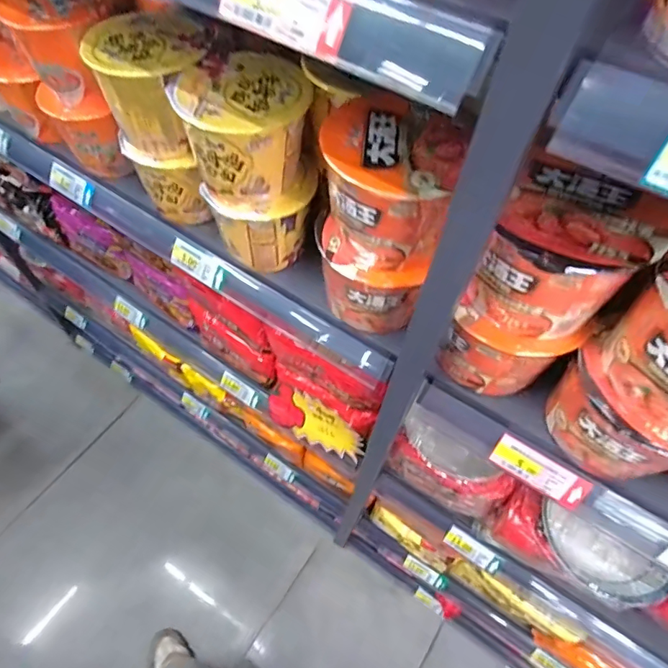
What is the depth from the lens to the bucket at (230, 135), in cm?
50.0
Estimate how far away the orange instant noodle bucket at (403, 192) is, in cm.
45.8
